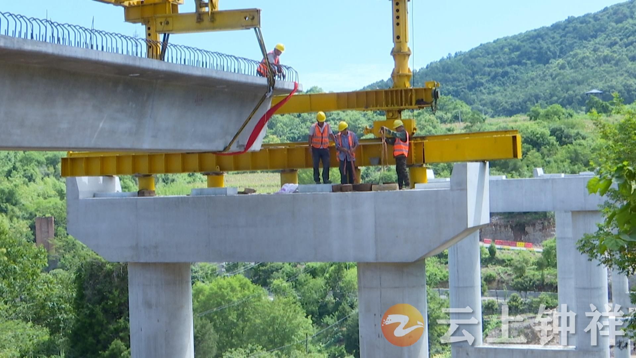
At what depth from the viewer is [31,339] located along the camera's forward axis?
39.6m

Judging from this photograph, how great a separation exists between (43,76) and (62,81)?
13.4 inches

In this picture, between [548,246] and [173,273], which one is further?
[548,246]

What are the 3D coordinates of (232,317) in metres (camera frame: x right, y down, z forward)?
(-5.66, 9.13, 52.75)

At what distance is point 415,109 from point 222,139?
5376 mm

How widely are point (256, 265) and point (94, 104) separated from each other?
65.6 metres

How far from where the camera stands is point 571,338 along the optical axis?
3441cm

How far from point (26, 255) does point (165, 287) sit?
24994 millimetres

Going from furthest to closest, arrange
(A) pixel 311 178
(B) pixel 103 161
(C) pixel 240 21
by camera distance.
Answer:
1. (A) pixel 311 178
2. (B) pixel 103 161
3. (C) pixel 240 21

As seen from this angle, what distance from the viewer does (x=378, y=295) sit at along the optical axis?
51.2 feet

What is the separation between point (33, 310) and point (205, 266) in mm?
26320

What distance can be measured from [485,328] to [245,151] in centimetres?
4806

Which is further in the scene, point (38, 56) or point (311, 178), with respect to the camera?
point (311, 178)

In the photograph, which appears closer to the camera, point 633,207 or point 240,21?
point 633,207

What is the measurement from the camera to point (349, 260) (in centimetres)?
1543

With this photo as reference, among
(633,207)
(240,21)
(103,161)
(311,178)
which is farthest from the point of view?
(311,178)

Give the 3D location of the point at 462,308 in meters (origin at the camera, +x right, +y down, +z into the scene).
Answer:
(5.73, 5.15, 31.81)

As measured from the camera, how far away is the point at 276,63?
52.3 feet

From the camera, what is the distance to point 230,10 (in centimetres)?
1552

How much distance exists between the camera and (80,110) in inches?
467

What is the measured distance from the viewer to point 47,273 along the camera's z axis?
61219mm

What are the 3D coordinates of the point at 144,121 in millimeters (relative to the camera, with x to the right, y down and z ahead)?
(-2825, -943, 13078)

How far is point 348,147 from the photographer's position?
16547mm
